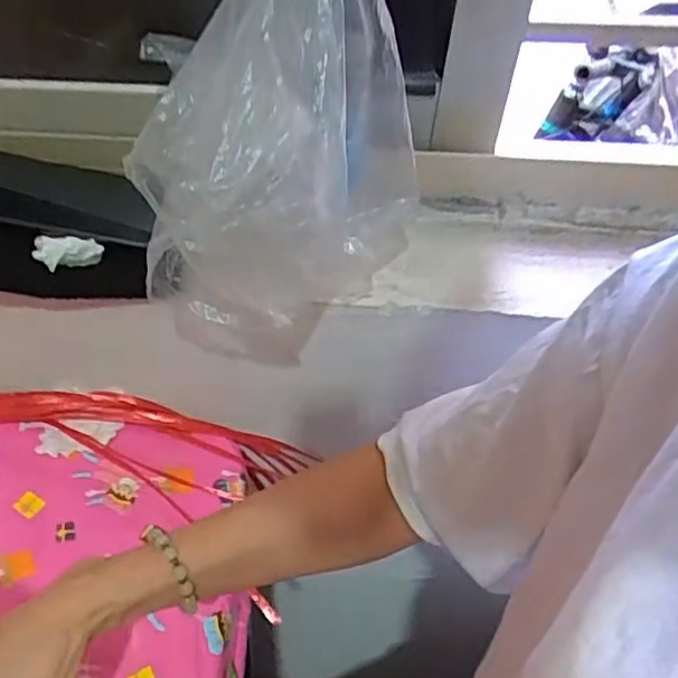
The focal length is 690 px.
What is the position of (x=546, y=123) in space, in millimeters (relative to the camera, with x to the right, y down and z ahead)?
(387, -404, 1380)

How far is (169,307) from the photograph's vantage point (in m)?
0.500

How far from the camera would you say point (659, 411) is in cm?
27.7

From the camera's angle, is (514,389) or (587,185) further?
(587,185)

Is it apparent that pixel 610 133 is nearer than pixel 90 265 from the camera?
No

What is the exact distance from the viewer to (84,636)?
0.347 metres

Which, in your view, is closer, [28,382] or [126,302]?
[126,302]

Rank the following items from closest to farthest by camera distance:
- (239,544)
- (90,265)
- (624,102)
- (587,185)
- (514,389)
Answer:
(514,389), (239,544), (90,265), (587,185), (624,102)

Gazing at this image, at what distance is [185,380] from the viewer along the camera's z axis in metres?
0.569

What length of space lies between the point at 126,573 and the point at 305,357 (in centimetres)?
22.9

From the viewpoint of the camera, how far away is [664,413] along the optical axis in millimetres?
276

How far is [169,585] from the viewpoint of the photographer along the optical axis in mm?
372

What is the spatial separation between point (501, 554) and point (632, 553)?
0.480 ft

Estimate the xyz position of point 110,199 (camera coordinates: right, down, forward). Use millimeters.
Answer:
(-198, -120, 590)

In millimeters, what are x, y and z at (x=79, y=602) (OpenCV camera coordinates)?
(-139, 142, 355)

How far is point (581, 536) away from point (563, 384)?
0.070m

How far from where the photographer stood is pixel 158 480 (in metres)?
0.533

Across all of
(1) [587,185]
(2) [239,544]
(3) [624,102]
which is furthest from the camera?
(3) [624,102]

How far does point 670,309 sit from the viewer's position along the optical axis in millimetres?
273

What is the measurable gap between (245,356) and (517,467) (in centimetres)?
25.8

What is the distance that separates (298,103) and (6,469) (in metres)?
0.371

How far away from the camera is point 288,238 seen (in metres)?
0.404

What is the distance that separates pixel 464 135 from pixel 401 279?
4.82 inches
